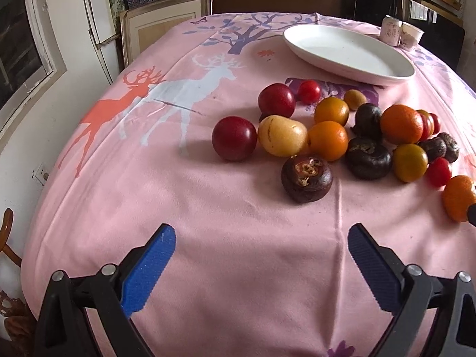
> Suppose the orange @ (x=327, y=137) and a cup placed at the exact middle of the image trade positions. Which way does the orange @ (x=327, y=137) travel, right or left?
left
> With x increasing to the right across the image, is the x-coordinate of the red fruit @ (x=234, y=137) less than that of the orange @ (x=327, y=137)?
yes
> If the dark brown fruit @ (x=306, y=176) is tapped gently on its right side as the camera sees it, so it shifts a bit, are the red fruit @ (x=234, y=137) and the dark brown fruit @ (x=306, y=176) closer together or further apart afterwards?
closer together
